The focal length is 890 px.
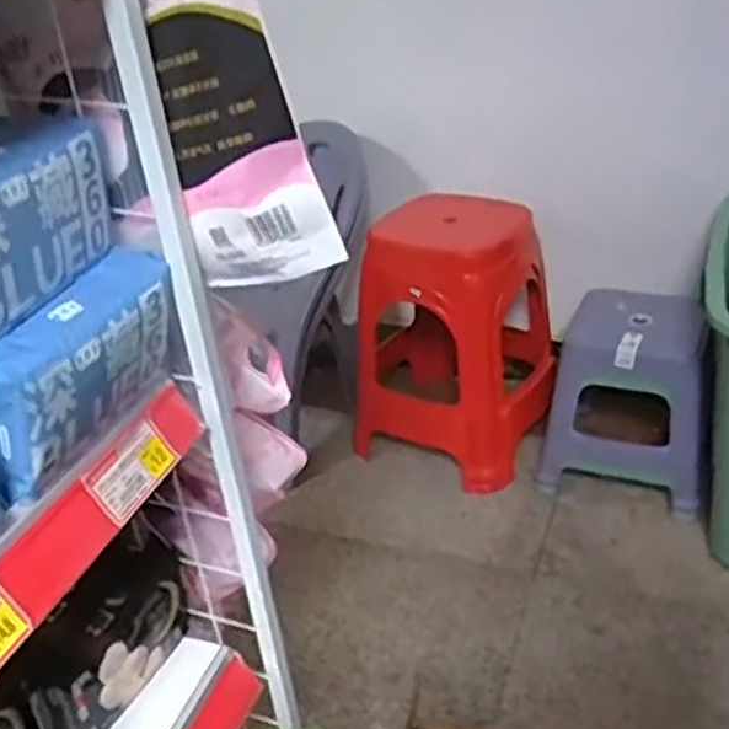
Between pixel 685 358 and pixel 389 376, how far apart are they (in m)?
0.648

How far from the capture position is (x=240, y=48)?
1.663 ft

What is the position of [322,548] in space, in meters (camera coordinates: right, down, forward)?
(-0.073, 0.322, 1.537)

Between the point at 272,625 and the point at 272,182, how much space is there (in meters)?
0.383

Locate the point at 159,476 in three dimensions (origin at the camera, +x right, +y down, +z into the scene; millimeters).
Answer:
(-134, 73, 576)

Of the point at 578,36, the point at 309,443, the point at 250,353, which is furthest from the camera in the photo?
the point at 309,443

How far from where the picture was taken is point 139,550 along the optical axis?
0.736 metres

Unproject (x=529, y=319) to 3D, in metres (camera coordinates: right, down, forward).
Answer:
(0.328, -0.090, 1.762)

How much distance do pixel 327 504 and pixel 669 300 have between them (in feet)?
2.274

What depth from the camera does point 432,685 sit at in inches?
50.40

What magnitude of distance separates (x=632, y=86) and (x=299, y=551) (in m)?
0.901

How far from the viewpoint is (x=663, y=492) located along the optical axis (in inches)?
60.51

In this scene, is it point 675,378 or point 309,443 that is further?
point 309,443

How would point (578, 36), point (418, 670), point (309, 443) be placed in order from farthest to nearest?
1. point (309, 443)
2. point (418, 670)
3. point (578, 36)

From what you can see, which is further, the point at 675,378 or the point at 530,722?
the point at 675,378

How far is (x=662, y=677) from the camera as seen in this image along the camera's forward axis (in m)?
1.263

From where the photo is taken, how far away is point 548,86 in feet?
4.226

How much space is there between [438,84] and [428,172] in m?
0.219

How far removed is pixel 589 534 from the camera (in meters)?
1.532

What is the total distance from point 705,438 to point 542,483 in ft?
1.018

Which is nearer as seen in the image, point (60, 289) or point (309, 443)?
point (60, 289)

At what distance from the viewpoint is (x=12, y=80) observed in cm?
57.8

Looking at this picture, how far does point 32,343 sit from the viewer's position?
0.489 meters
